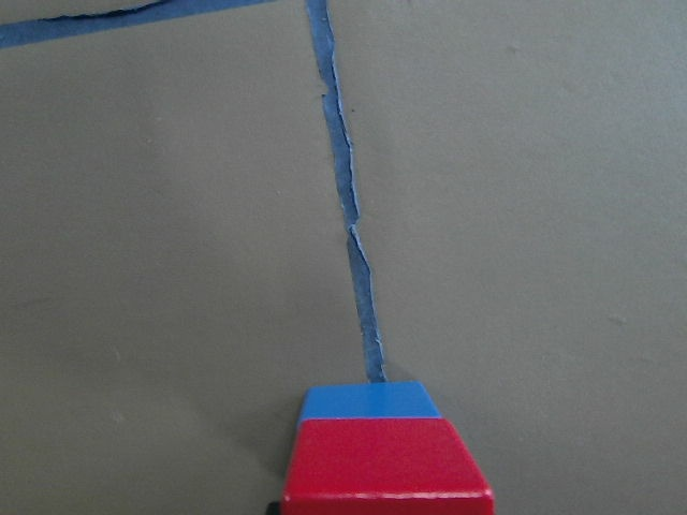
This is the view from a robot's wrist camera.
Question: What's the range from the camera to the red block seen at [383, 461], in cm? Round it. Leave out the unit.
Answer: 14

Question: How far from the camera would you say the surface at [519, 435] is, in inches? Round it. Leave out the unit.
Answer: 9

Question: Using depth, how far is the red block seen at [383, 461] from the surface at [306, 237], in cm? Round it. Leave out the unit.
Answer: 11

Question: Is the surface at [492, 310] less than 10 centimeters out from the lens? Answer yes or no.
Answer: No

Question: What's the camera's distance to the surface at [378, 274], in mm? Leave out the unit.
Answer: 217

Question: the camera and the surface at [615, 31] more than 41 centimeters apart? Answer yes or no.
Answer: No

